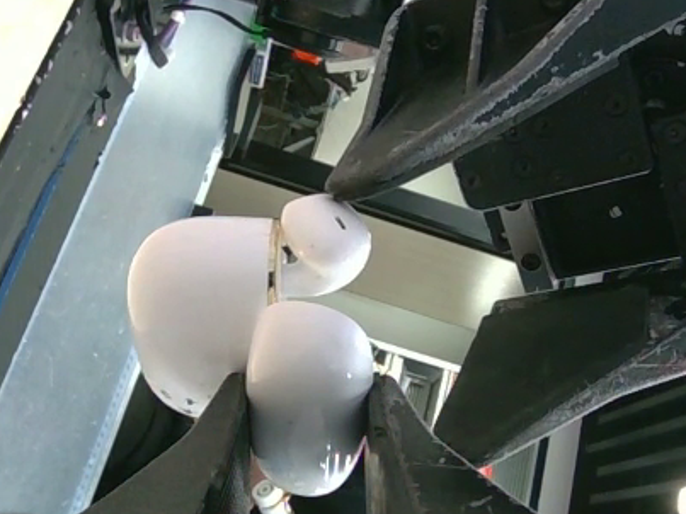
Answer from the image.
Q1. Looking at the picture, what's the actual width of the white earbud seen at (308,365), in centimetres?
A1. My estimate is 2.0 centimetres.

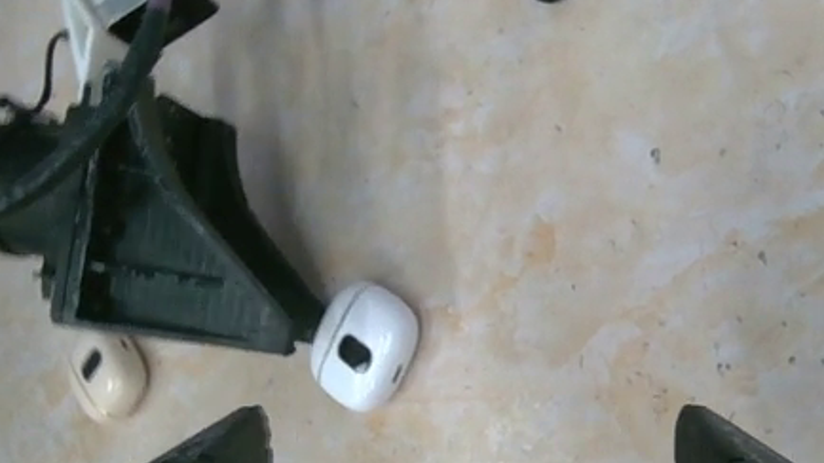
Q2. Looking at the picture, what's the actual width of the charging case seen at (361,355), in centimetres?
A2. My estimate is 4.3 centimetres.

